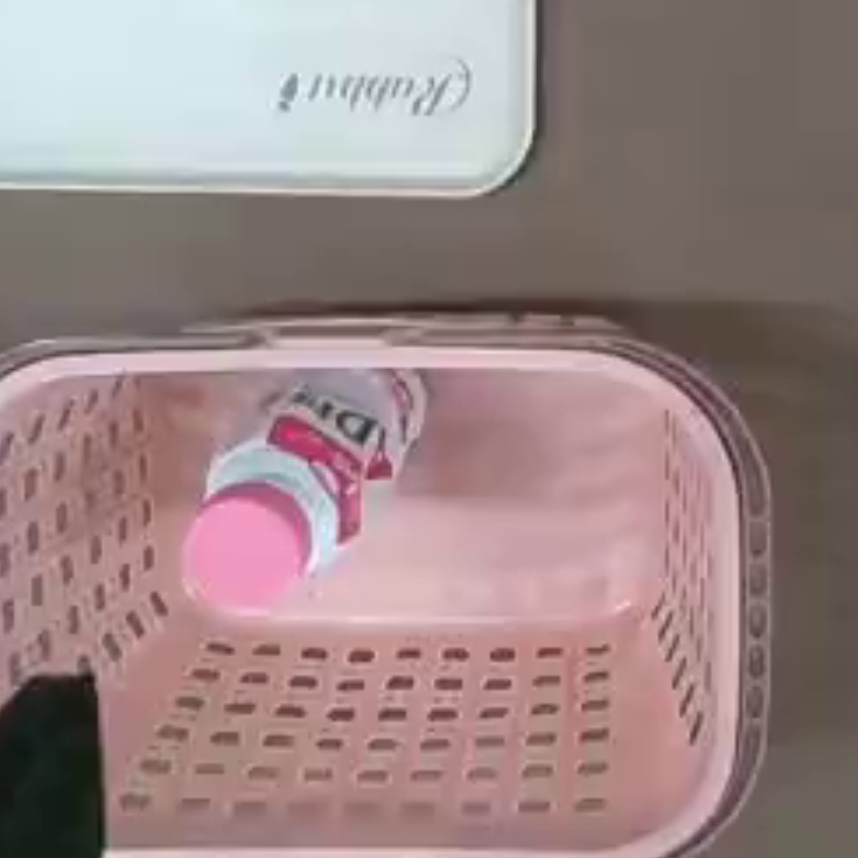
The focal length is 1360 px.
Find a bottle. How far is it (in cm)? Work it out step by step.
Position in the image: (288, 488)
Opposite edges: (236, 439), (363, 526)
Apparent span = √((363 − 236)² + (526 − 439)²) = 154 px
Real span ≈ 5.5 cm
Distance = focal length × real span ÷ apparent span = 1360 × 5.5 ÷ 154 = 48.6 cm
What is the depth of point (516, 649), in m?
0.639
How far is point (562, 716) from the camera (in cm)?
58.7
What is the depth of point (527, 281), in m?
0.628
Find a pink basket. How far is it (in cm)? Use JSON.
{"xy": [523, 681], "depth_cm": 61.6}
